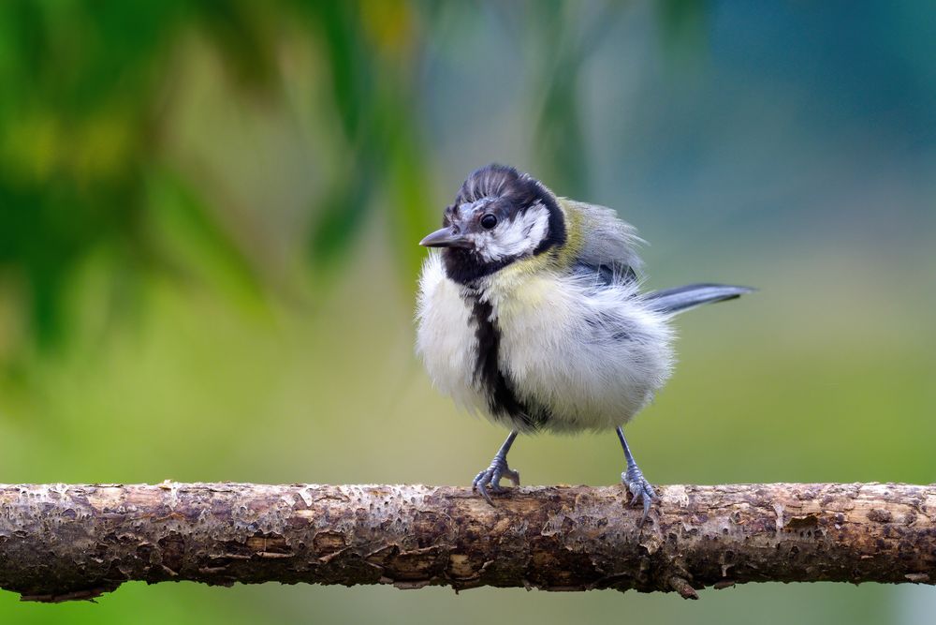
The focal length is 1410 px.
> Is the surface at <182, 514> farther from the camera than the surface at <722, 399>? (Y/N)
N
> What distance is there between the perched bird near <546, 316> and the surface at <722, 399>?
15.8 centimetres
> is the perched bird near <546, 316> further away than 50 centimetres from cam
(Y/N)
N
